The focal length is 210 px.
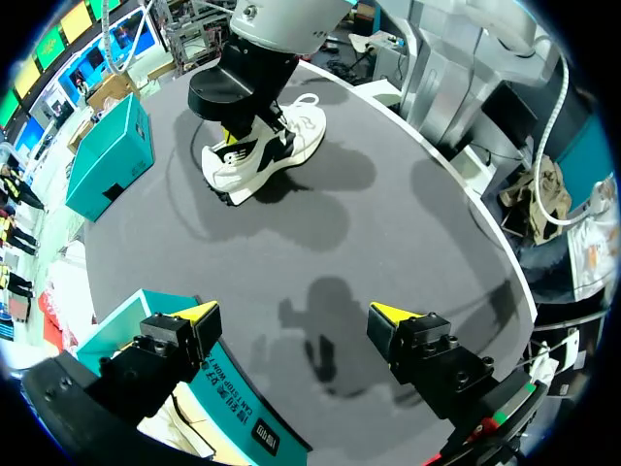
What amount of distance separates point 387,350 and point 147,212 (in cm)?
53.2

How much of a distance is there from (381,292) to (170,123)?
75.8 centimetres

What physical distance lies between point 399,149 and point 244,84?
1.282 feet

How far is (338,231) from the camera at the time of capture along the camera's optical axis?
1.174 ft

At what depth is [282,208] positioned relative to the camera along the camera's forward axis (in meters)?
0.38

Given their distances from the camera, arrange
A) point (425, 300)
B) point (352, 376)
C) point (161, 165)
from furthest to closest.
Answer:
point (161, 165) > point (425, 300) > point (352, 376)

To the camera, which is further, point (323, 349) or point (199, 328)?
point (323, 349)

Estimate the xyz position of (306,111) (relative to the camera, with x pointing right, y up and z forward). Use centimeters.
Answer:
(0.8, 25.5, 38.4)

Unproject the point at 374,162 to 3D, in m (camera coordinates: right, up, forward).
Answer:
(0.155, 0.148, 0.409)

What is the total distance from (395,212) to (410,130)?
27.8 centimetres

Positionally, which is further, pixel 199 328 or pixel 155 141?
pixel 155 141

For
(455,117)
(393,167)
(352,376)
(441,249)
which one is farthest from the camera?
(455,117)

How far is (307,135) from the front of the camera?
1.248ft

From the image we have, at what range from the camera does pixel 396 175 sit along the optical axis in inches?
15.61

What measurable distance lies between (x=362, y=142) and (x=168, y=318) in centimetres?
47.9

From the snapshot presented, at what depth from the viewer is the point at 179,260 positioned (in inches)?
13.73

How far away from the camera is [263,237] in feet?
1.18

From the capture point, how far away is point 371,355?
11.03 inches

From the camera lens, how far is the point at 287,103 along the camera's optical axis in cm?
49.2

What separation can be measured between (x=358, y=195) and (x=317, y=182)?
8.4cm

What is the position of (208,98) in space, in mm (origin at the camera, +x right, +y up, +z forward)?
(-89, 125, 149)

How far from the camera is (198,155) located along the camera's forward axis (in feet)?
1.44

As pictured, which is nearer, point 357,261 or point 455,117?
point 357,261
